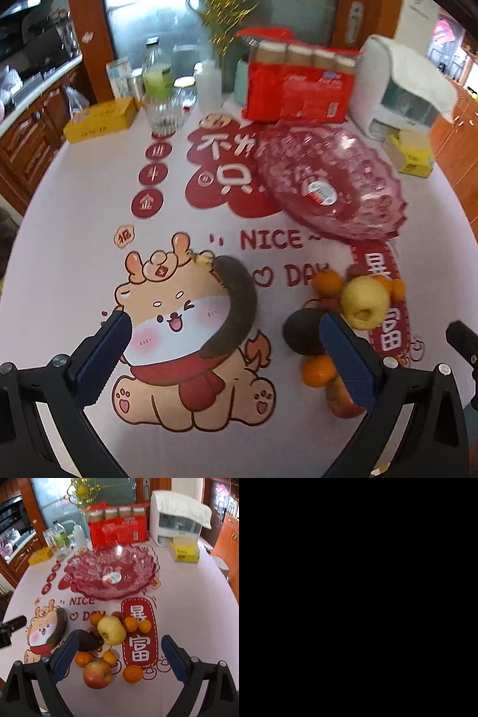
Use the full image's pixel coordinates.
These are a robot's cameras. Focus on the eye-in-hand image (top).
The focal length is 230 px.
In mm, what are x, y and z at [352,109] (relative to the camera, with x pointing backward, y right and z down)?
(-502, 324, -365)

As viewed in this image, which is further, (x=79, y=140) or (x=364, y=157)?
(x=79, y=140)

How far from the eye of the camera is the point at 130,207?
0.334 meters

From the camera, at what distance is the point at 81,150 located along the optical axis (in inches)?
16.19

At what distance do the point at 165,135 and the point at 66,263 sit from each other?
0.328m

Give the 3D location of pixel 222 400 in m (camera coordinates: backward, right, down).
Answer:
(-0.211, -0.016, 0.184)

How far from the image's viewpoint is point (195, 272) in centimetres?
28.8

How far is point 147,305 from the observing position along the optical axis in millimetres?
260

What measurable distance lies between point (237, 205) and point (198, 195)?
64 millimetres

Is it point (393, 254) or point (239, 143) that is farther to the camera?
point (239, 143)

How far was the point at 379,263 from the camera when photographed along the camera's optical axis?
0.315 meters

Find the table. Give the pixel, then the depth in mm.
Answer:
(77, 206), 330 mm

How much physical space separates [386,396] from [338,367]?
3.7cm

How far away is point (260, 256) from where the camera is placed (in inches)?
12.03

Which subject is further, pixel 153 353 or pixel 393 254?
pixel 393 254

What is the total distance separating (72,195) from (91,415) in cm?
38.0

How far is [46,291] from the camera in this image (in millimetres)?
249

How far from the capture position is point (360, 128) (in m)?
0.513
